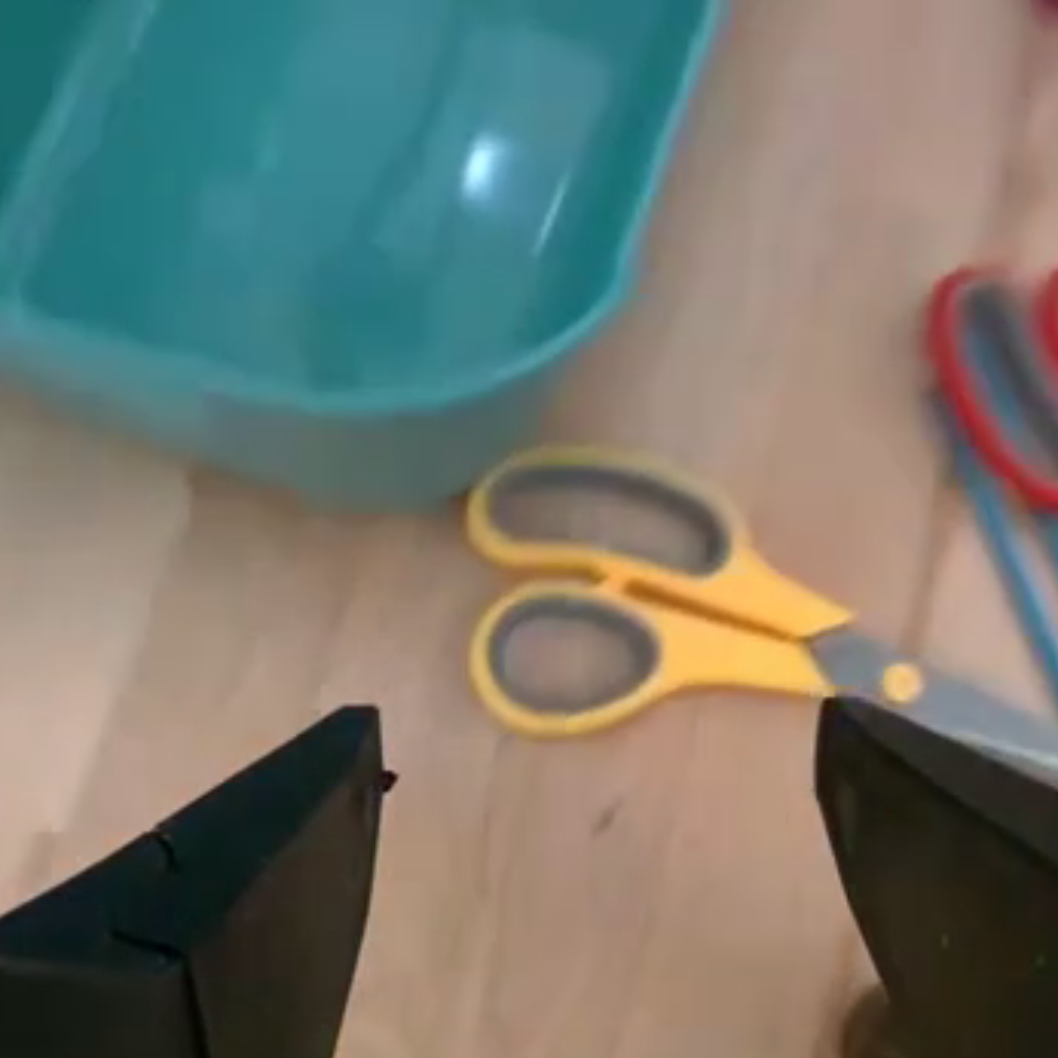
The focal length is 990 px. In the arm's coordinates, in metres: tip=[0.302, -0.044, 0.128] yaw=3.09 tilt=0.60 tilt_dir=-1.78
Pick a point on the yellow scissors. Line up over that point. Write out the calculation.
Yellow scissors: at (689, 628)
Spot straight below the gripper: (487, 772)
Offset right in the image ≈ 0.049 m
Offset up in the image ≈ 0.035 m
Image right, in the arm's axes = (cos(yaw), sin(yaw)) = (cos(3.09), sin(3.09)) = (-0.999, 0.052)
Image up, in the arm's axes = (-sin(yaw), cos(yaw)) = (-0.052, -0.999)
Move = offset right * image right + offset up * image up = 0.049 * (-0.999, 0.052) + 0.035 * (-0.052, -0.999) = (-0.051, -0.032) m
New position = tip + move = (0.302, -0.044) + (-0.051, -0.032) = (0.251, -0.076) m
Length of the move = sqrt((-0.051)^2 + (-0.032)^2) = 0.060 m
Lined up to begin with (within 0.02 m)? 0.060 >= 0.02, so no
